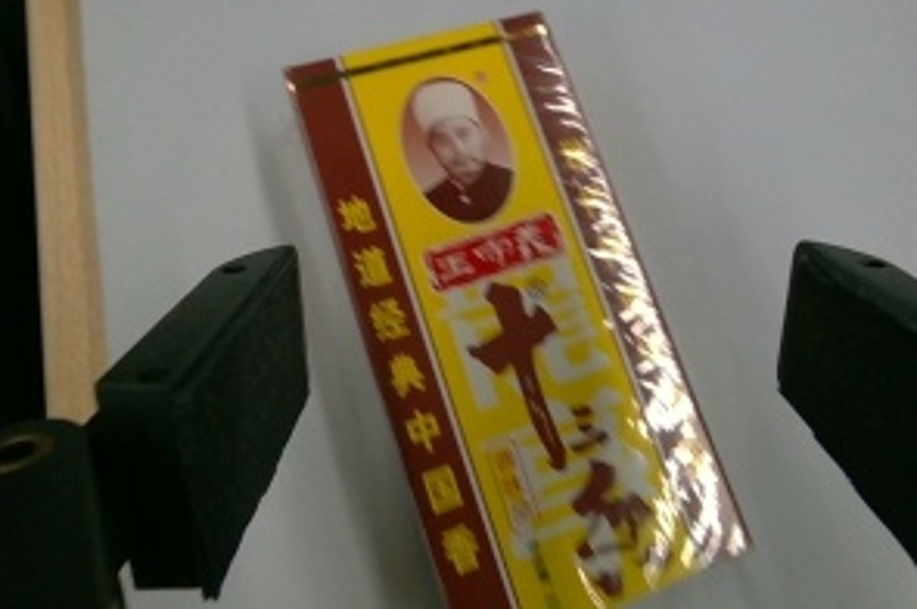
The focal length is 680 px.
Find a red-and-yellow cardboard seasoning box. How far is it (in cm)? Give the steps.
Pixel: (573, 492)
Edge pixels: (372, 365), (642, 271)
Span in the image = sqrt((642 - 372)^2 + (365 - 271)^2) = 286 px
Actual span ≈ 5.8 cm
Depth = focal length * actual span / span in the image = 680 * 5.8 / 286 = 13.8 cm
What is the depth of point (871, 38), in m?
0.197
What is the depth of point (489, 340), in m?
0.133
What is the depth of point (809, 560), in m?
0.156
